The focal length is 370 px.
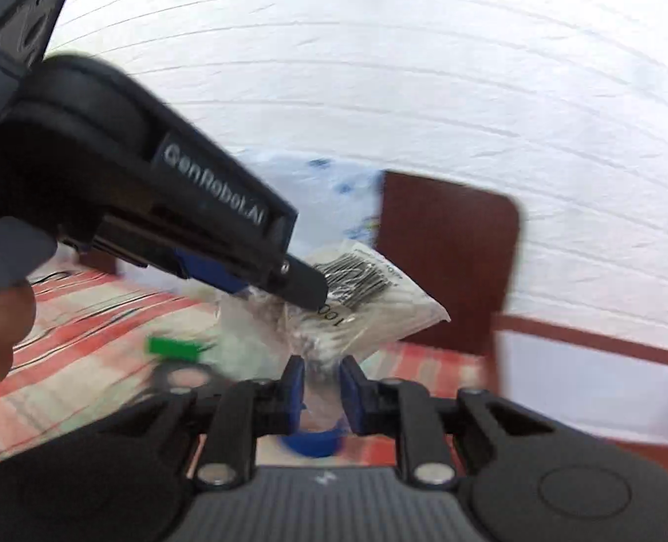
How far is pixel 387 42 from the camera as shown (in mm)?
475

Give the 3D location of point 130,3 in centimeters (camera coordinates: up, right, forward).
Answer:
(60.2, -44.6, 55.9)

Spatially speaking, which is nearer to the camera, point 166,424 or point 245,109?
point 166,424

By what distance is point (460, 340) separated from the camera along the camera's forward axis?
49.6cm

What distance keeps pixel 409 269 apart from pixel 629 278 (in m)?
0.368

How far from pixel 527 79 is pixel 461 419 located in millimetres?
543

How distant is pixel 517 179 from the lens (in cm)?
46.8

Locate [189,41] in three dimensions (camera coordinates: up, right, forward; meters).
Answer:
(0.428, -0.263, 0.545)

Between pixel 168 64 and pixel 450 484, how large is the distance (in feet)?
2.433

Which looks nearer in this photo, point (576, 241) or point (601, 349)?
point (601, 349)

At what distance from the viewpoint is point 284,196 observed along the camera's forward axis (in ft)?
1.727

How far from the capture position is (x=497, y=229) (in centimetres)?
46.7

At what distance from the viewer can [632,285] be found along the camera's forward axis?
1.448 feet

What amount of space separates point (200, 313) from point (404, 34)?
1.658 ft

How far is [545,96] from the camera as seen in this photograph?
1.426 ft

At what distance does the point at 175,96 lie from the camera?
1.861ft

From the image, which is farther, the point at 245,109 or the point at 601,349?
the point at 245,109

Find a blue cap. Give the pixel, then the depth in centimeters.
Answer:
(310,442), 24.3 centimeters
